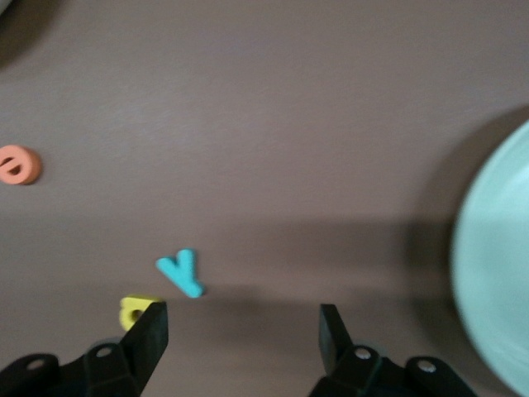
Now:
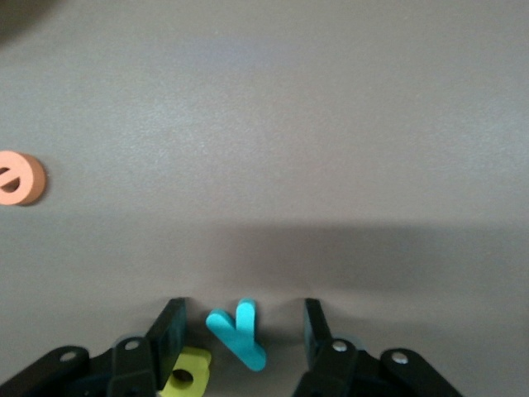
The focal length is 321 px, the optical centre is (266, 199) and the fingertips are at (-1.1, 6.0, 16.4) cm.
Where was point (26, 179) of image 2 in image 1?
[25, 166]
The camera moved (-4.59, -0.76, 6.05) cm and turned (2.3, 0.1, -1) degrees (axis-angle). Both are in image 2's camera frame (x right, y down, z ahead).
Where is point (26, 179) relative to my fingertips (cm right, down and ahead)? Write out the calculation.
Match in image 1: (25, 166)
Lens distortion: small
Corrected for the turn = (25, 166) rotated by (-2.3, -0.1, 1) degrees = (25, 175)
Shift in y = 175 - 179 = -4 px, too small to triangulate
Estimated depth ≈ 15.2 cm
Right of the camera = (x - centre x) * depth / focal length = (26 - 266) * 15.2 / 321 = -11.4 cm
Down from the camera = (y - centre y) * depth / focal length = (179 - 199) * 15.2 / 321 = -0.9 cm
From the fingertips = (right, down, depth) - fingertips = (-11.4, -0.9, 15.2) - (-1.1, 6.0, 16.4) = (-10.3, -6.9, -1.2) cm
Between the fingers? no
